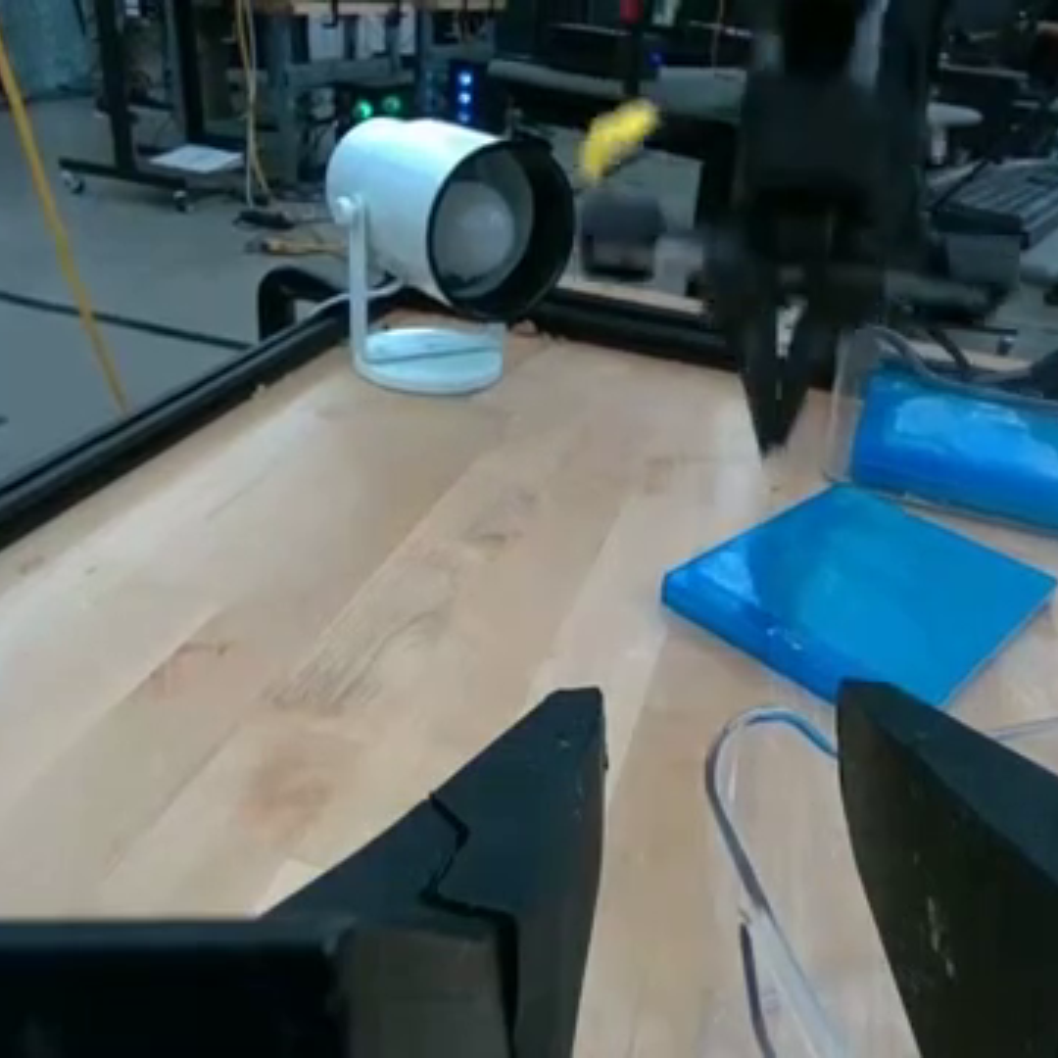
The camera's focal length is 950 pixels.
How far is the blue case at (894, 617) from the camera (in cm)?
46.3
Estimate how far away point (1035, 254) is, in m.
0.948
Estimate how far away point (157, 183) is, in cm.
383.5
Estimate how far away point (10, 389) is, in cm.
243.6
